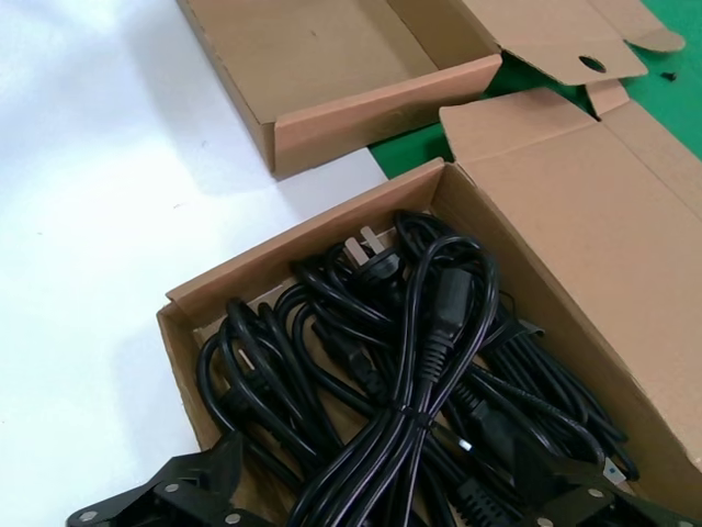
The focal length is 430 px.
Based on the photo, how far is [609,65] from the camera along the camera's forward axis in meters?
0.35

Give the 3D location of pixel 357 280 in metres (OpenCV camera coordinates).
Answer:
(0.002, 0.008, 0.242)

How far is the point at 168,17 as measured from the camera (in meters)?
0.36

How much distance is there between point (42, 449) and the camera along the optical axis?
9.14 inches

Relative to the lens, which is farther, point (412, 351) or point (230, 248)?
point (230, 248)

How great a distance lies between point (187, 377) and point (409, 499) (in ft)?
0.39

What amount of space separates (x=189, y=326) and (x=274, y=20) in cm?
27.1

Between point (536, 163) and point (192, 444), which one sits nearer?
point (192, 444)

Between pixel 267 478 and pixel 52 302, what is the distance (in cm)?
17.2

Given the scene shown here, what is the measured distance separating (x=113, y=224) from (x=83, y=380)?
0.10 metres

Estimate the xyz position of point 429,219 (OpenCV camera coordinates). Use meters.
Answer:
(0.049, -0.031, 0.278)

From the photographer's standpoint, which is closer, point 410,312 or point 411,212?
point 410,312

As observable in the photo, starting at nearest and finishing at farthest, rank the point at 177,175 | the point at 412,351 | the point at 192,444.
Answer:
1. the point at 412,351
2. the point at 192,444
3. the point at 177,175

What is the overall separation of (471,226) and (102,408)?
0.795 ft

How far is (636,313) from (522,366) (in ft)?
0.23

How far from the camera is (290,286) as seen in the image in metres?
0.27

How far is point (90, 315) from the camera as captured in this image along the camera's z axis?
0.26 m

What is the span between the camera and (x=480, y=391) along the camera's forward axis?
0.758ft

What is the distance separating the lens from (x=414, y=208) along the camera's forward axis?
0.938 ft

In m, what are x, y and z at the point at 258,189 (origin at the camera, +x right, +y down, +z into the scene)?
(-0.067, -0.054, 0.304)

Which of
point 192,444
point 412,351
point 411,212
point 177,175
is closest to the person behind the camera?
point 412,351

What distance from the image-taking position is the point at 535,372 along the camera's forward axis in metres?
0.24

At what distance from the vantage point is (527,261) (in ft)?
0.79
